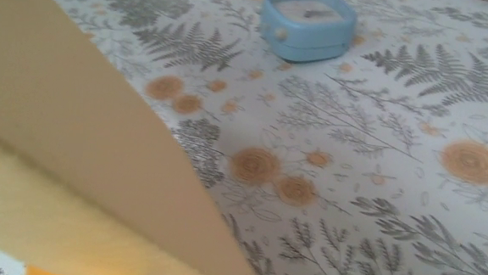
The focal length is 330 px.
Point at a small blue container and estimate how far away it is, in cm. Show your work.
Pixel: (296, 41)
Edges: (261, 25), (355, 25)
Size in the image = 355 - 261 = 94 px
Actual size ≈ 9.8 cm
Depth = focal length · actual size / size in the image = 330 · 9.8 / 94 = 34.4 cm
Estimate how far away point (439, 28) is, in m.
0.383
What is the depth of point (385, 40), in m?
0.375
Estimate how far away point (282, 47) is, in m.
0.343
